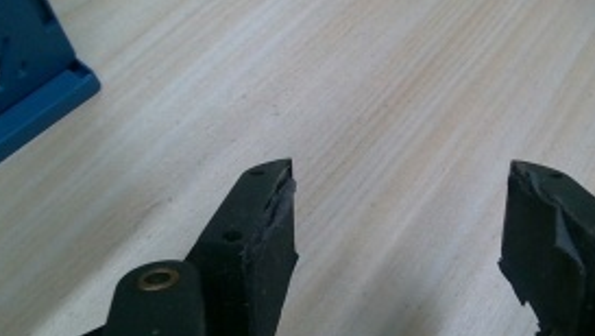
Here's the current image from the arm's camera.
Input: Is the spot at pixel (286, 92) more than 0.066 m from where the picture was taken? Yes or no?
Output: Yes.
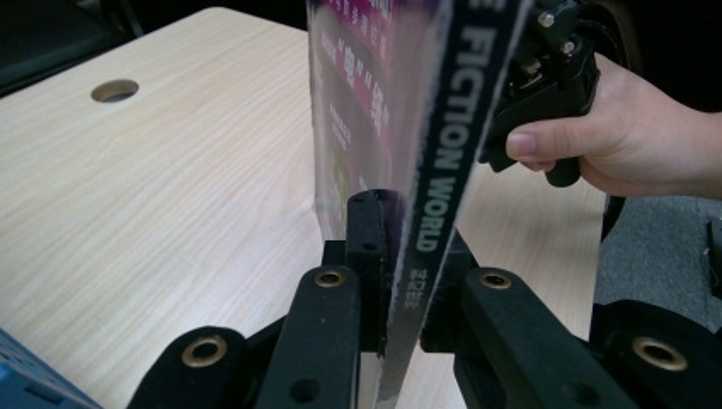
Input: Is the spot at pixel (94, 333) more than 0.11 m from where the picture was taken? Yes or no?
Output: Yes.
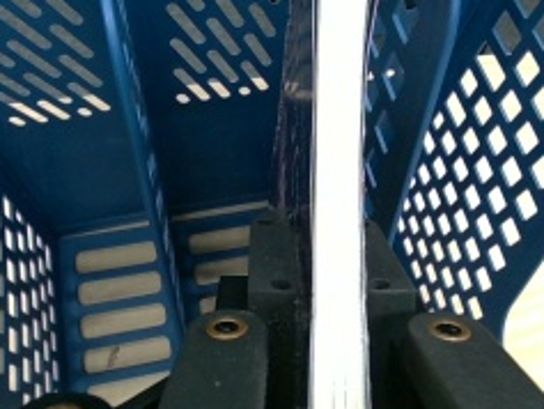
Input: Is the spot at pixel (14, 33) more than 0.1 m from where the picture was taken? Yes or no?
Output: Yes.
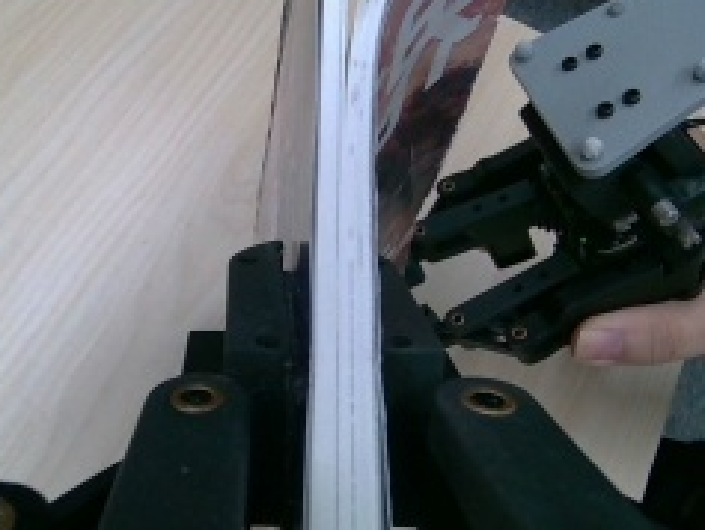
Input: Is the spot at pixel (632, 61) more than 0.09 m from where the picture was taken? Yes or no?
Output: Yes.
